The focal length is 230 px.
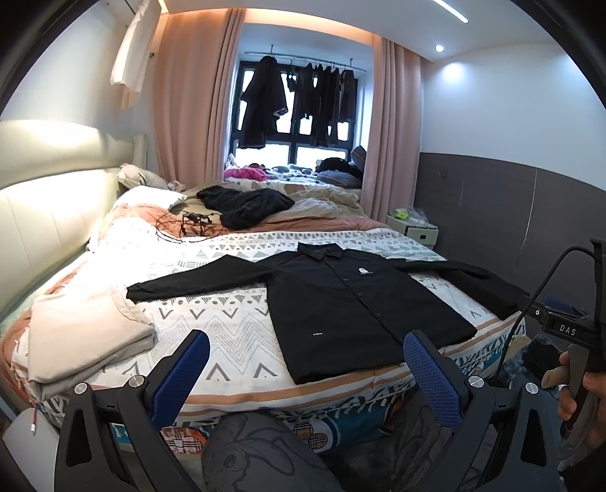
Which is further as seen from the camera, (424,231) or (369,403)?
(424,231)

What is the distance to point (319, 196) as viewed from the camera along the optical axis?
1698 mm

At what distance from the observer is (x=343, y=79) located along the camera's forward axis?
6.170 feet

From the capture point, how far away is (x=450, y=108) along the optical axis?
1.557 m

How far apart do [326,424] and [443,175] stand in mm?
2209

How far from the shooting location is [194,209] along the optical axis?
1.266 m

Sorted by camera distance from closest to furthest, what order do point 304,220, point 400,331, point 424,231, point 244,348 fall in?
point 244,348 < point 400,331 < point 304,220 < point 424,231

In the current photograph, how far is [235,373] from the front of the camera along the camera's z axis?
1.149 ft

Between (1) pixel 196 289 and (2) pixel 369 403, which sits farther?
(1) pixel 196 289

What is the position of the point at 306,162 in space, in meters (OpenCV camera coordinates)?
(0.022, -1.258, 2.744)

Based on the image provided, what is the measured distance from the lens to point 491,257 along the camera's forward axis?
138.4 cm

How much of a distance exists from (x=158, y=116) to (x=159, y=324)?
1.816 metres

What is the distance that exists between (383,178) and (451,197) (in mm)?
665

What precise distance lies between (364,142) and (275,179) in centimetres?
127.8

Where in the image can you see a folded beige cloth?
[83,336]

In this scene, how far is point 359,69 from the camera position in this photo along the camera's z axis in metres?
1.955

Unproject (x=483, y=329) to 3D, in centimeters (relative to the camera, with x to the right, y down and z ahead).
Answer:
(52.0, 19.5, 51.2)

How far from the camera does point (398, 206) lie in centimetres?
209.6
